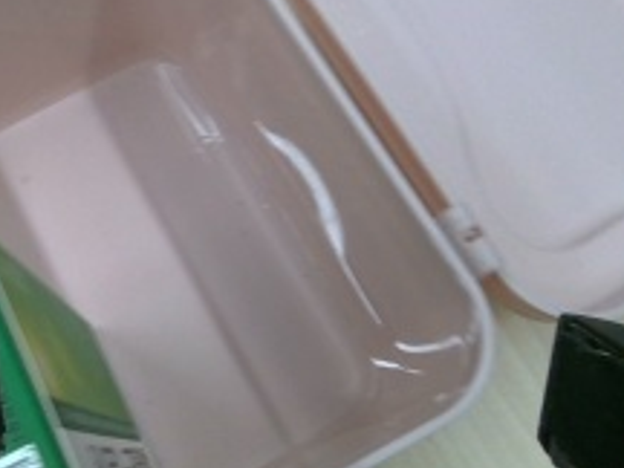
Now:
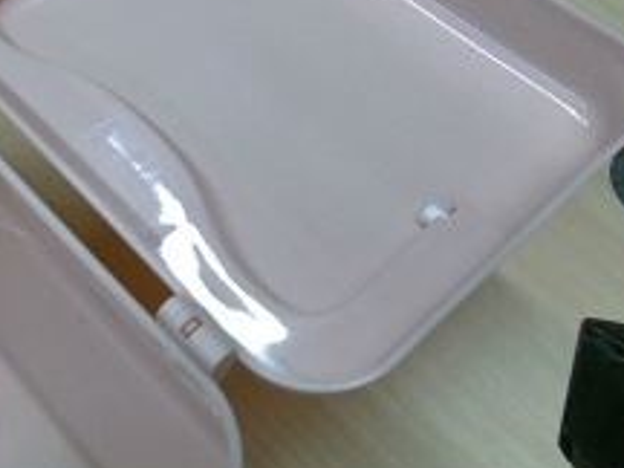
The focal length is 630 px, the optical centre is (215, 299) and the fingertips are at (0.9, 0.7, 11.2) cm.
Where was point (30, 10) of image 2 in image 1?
out of view
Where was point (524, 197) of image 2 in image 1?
out of view
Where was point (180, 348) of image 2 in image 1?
[454, 249]
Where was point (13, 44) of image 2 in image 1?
out of view
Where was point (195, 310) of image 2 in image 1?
[474, 221]
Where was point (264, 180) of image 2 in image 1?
[506, 118]
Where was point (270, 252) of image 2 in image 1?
[502, 185]
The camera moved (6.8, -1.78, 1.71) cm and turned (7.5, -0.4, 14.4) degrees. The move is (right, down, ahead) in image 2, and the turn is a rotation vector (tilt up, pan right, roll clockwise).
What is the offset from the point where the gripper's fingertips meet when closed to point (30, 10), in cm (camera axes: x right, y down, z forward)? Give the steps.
In image 1: out of view, so can't triangulate
Depth ~ 22.6 cm
Right of the camera = (x - centre x) * depth / focal length = (30 - 215) * 22.6 / 630 = -6.6 cm
Down from the camera = (y - centre y) * depth / focal length = (10 - 299) * 22.6 / 630 = -10.4 cm
From the fingertips = (right, down, depth) - fingertips = (-6.6, -10.4, 22.6) - (0.9, 0.7, 11.2) = (-7.5, -11.1, 11.4) cm
If I closed now, would that point be between the fingertips? no
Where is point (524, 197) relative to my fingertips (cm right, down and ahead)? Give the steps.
In image 1: out of view, so can't triangulate
Depth ~ 18.6 cm
Right of the camera = (x - centre x) * depth / focal length = (524 - 215) * 18.6 / 630 = 9.1 cm
Down from the camera = (y - centre y) * depth / focal length = (197 - 299) * 18.6 / 630 = -3.0 cm
From the fingertips = (right, down, depth) - fingertips = (9.1, -3.0, 18.6) - (0.9, 0.7, 11.2) = (8.2, -3.7, 7.4) cm
If I closed now, would that point be between the fingertips? no
